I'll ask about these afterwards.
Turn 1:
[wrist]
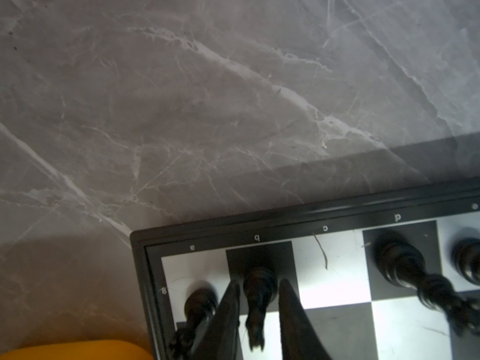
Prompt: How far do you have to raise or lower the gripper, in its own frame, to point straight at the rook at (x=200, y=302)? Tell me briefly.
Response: 13mm down.

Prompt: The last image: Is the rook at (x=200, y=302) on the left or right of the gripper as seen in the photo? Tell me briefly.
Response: Left, as far as I can tell.

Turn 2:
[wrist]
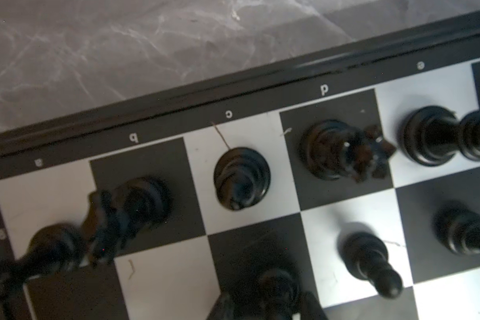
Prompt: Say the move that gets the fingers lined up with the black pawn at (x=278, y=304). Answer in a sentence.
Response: Move 4mm right and 11mm up.

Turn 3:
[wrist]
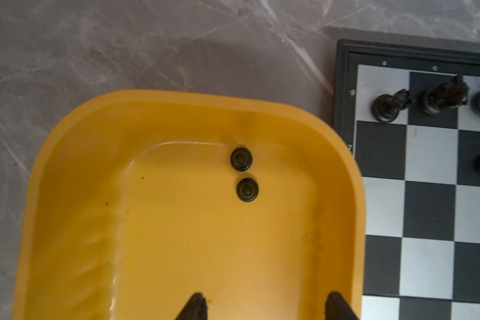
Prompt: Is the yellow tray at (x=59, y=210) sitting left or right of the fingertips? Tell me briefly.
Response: Left for the yellow tray at (x=59, y=210).

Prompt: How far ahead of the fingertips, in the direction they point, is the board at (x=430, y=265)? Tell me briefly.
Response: The board at (x=430, y=265): 66mm.

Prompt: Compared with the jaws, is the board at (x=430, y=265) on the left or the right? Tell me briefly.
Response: Should be right.

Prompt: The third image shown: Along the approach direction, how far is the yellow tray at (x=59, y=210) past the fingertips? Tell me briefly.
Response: 54mm along the approach axis.

